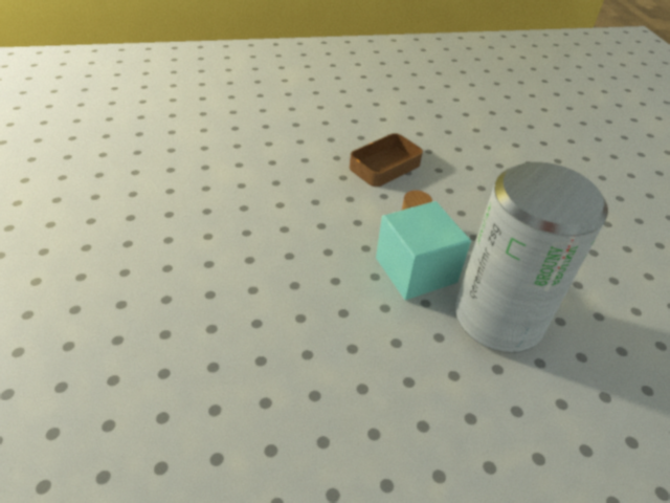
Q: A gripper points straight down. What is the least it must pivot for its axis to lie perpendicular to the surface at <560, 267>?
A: 90 deg.
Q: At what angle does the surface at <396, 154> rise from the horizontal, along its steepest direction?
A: 1 deg.
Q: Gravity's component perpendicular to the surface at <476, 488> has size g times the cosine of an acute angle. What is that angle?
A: 0 deg.
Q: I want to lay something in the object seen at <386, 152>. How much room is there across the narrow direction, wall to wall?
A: 4 centimeters.
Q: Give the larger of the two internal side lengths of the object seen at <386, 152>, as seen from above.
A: 6 centimeters.
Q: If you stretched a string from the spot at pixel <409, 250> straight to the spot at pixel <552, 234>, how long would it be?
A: 11 centimeters.
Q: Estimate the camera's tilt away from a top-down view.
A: 45 deg.
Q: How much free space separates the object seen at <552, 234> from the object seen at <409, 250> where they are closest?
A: 1 centimeter.
